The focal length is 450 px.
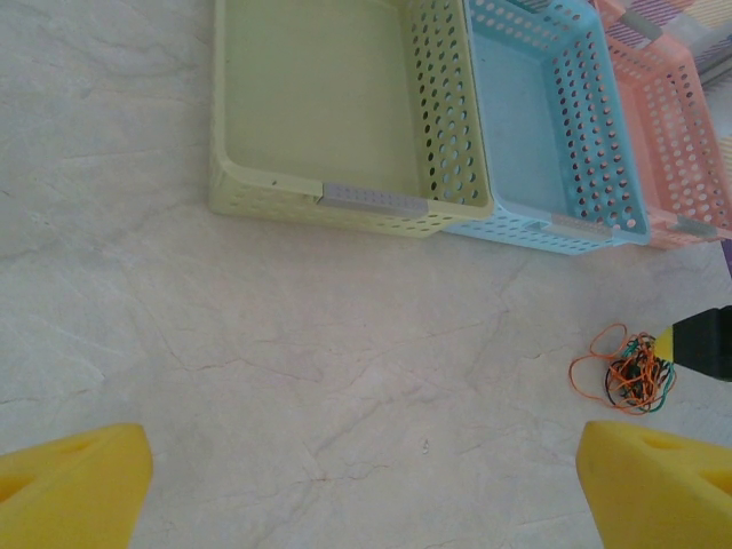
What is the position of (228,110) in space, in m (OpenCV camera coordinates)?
(-0.104, -0.131, 0.354)

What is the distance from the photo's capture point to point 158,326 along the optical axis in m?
0.29

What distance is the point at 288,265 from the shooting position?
13.54 inches

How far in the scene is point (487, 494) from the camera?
0.37 m

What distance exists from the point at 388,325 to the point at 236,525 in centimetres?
17.9

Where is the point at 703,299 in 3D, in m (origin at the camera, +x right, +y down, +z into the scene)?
(0.480, 0.032, 0.619)

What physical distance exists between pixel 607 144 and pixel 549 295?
0.586 ft

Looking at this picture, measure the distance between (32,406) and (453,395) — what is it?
0.970ft

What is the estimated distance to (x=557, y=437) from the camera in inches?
16.62

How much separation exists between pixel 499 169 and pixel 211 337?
346 millimetres

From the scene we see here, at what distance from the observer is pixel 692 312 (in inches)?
23.41

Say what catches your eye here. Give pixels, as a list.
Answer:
- cables (627, 372)

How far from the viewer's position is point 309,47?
0.41m

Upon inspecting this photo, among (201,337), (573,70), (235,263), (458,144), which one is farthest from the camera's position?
(573,70)

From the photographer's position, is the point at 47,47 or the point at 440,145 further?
the point at 440,145

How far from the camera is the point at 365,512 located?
318mm

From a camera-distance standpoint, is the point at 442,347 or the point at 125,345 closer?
the point at 125,345

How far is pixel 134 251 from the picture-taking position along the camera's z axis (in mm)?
295
